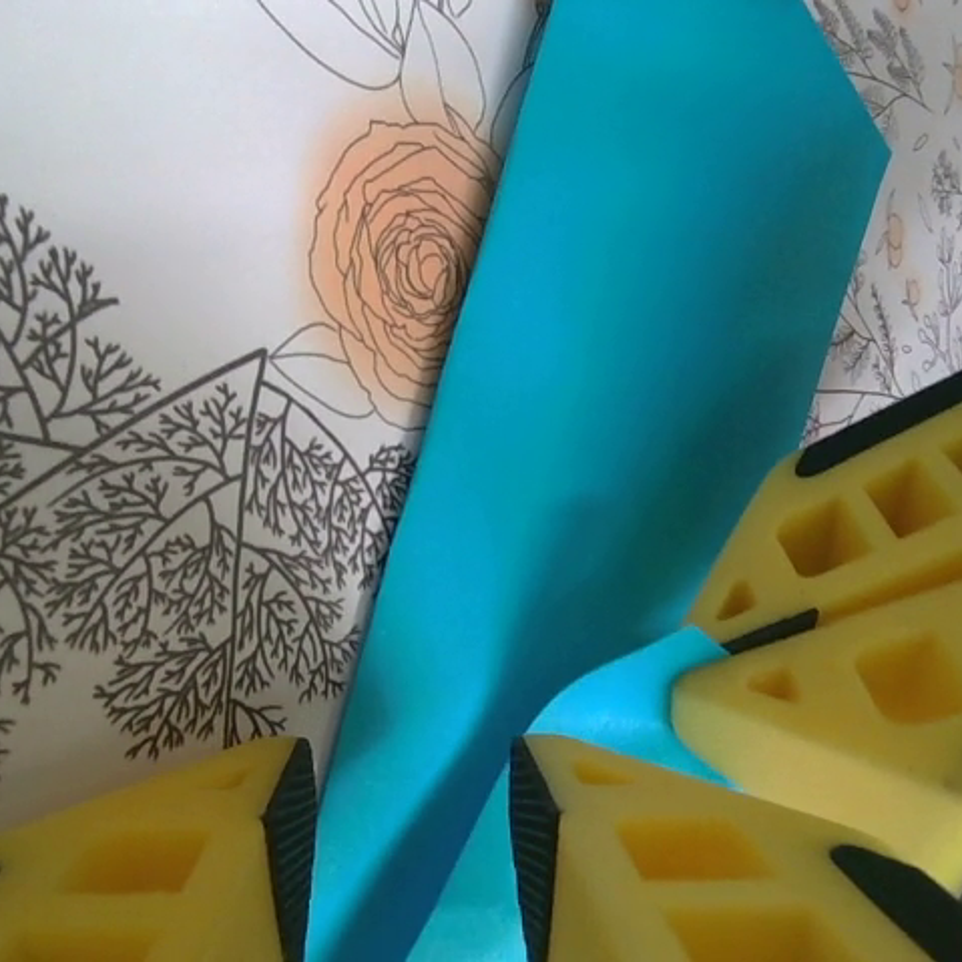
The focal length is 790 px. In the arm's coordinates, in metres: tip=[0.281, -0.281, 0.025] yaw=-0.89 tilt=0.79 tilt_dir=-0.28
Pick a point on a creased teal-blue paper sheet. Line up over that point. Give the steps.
Creased teal-blue paper sheet: pixel (677, 221)
Where the gripper would land: (360, 745)
Error right in the picture ≈ 0.067 m
Error up in the picture ≈ 0.077 m
Picture right, in the arm's axes = (cos(yaw), sin(yaw)) = (cos(-0.89), sin(-0.89)) = (0.629, -0.777)
Picture up, in the arm's axes = (-sin(yaw), cos(yaw)) = (0.777, 0.629)
Move = error right × picture right + error up × picture up = 0.067 × (0.629, -0.777) + 0.077 × (0.777, 0.629) = (0.102, -0.004) m
Goal = tip + move = (0.281, -0.281) + (0.102, -0.004) = (0.383, -0.285) m
Length of the move = √(0.102² + (-0.004)²) = 0.102 m
Lined up before the move (within 0.02 m)? 0.102 ≥ 0.02, so no
